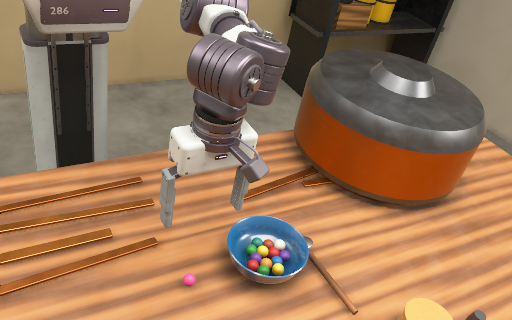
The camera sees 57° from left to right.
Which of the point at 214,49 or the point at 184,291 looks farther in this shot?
the point at 184,291

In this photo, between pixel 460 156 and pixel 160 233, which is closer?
pixel 160 233

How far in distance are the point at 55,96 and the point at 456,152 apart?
1.01m

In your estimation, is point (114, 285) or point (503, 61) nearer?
point (114, 285)

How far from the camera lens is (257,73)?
0.56 meters

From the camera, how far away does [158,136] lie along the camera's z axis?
98.86 inches

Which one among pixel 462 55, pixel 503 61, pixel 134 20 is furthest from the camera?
pixel 462 55

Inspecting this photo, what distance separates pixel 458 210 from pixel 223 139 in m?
0.76

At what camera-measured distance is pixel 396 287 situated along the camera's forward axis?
2.907ft

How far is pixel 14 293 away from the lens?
2.389 feet

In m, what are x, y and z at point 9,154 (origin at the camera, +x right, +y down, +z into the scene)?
(-1.147, -0.026, 2.176)

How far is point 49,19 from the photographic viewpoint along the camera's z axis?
963 mm

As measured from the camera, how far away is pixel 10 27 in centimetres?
237.1

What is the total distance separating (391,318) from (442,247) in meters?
0.26

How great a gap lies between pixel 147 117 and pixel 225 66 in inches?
86.34

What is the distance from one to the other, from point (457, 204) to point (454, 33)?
105.68 inches

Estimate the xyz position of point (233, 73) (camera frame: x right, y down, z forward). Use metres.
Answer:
(-0.025, -0.096, 0.522)

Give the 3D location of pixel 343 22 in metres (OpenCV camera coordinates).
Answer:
(0.555, -0.872, 2.966)

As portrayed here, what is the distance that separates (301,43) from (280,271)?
2.47m

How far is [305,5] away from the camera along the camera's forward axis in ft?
9.79

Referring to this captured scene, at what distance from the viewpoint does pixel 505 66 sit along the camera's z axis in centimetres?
313.9

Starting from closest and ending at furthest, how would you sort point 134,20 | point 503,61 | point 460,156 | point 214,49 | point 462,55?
1. point 214,49
2. point 460,156
3. point 134,20
4. point 503,61
5. point 462,55

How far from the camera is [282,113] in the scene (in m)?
2.96
